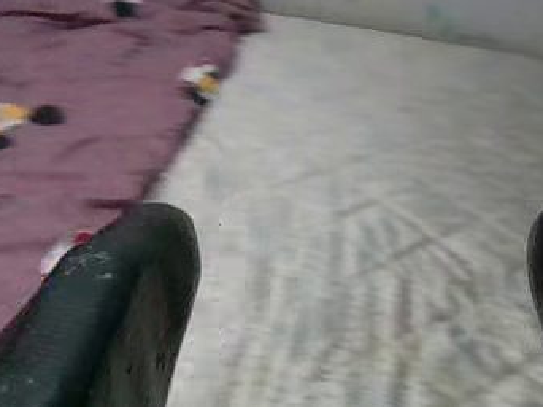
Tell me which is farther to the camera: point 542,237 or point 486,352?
point 486,352

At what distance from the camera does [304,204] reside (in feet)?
2.667

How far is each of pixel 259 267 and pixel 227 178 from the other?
0.179 m

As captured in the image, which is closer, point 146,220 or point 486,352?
point 146,220

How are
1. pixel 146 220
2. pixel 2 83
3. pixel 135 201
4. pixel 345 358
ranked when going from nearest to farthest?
pixel 146 220, pixel 345 358, pixel 135 201, pixel 2 83

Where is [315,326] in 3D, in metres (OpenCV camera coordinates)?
(0.044, 0.121, 0.637)

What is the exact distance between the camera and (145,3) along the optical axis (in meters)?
1.208

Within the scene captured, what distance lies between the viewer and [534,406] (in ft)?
1.885

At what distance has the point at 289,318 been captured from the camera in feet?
2.109

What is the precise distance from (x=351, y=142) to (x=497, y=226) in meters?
0.257

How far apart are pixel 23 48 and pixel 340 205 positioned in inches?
22.81

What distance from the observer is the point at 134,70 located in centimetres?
103.0

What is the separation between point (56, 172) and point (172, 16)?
1.686 feet

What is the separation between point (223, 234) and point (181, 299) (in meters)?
0.651

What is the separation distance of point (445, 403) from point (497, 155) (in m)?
0.518

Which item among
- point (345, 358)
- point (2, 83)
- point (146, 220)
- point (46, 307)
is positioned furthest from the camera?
point (2, 83)

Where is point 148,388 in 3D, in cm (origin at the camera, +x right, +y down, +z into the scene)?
(-1.5, 2.3, 8.2)

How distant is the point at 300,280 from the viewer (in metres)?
0.693

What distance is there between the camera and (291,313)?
0.649 meters

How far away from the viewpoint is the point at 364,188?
2.820 feet

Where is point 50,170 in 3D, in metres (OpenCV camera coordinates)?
(-0.258, -0.038, 0.782)

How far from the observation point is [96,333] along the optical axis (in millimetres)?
67

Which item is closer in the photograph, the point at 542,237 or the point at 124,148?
the point at 542,237
